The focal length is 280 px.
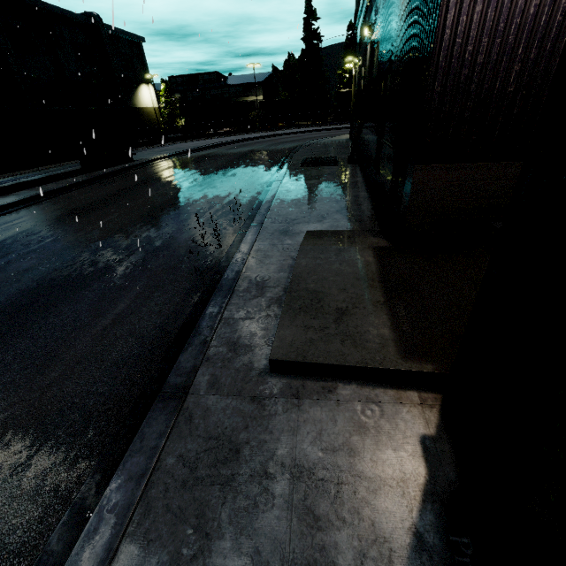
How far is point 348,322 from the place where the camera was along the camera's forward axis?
3.72 metres

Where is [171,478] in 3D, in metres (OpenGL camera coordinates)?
(-0.97, -1.69, -2.46)

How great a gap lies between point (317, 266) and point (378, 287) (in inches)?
46.5

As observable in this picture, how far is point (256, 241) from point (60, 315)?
4.11 metres

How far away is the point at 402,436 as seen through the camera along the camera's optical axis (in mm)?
2635

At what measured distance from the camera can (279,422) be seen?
2834 millimetres

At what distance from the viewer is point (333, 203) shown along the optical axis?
29.9ft

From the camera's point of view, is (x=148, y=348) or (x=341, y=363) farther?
(x=148, y=348)

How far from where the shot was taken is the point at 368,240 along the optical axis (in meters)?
6.12

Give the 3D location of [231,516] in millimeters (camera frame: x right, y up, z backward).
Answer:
(-402, -1809, -2197)

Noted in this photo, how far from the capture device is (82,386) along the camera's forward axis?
372 centimetres

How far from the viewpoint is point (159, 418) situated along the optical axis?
115 inches

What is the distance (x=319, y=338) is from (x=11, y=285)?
23.3ft

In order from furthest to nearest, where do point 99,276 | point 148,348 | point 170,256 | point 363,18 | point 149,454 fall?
point 363,18, point 170,256, point 99,276, point 148,348, point 149,454

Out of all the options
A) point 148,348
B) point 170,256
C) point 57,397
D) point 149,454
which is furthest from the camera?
point 170,256

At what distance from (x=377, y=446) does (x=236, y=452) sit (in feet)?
4.22

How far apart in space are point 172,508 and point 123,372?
2.16 meters

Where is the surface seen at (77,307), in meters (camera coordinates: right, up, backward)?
(-3.89, -0.46, -5.36)

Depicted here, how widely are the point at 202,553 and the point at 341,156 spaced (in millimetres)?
18654

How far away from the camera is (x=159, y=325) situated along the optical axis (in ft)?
15.5

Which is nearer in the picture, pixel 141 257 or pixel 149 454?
pixel 149 454

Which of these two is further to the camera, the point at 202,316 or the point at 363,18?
the point at 363,18

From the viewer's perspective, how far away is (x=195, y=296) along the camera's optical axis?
5.41 meters
